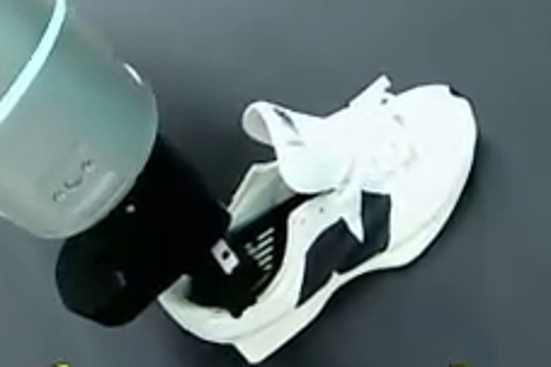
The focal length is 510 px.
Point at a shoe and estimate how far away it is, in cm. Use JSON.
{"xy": [358, 190], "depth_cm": 35.6}
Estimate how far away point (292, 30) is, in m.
0.56
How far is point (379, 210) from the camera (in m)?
0.37
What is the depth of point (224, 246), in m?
0.30
